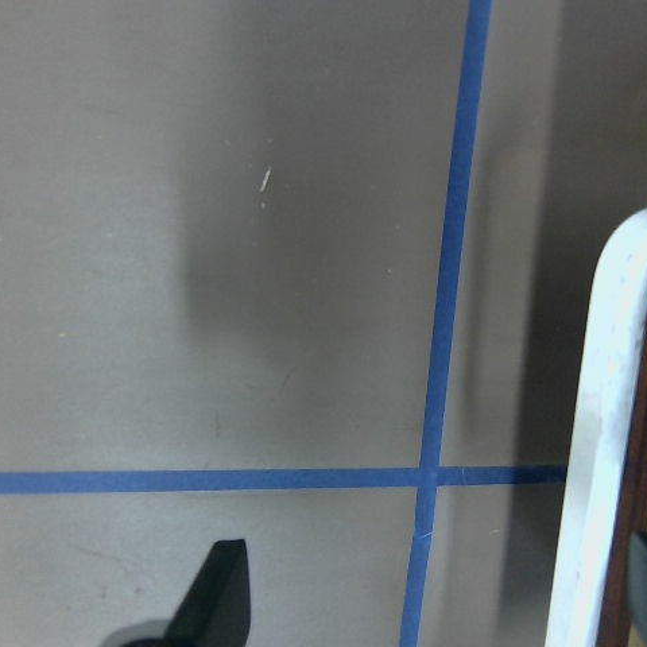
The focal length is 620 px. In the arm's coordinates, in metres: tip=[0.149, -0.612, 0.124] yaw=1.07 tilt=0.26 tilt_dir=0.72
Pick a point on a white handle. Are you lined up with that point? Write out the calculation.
White handle: pixel (611, 406)
Going straight down, the gripper lands at: (343, 396)
Gap right in the picture ≈ 0.037 m
Gap up in the picture ≈ 0.041 m
Picture right, in the arm's axes = (cos(yaw), sin(yaw)) = (cos(1.07), sin(1.07)) = (0.480, 0.877)
Picture up, in the arm's axes = (-sin(yaw), cos(yaw)) = (-0.877, 0.480)
Move = gap right × picture right + gap up × picture up = 0.037 × (0.480, 0.877) + 0.041 × (-0.877, 0.480) = (-0.018, 0.052) m
Target = tip + move = (0.149, -0.612) + (-0.018, 0.052) = (0.131, -0.560) m
Distance to move = √((-0.018)² + 0.052²) = 0.055 m
Lined up (within 0.02 m)? 0.055 ≥ 0.02, so no
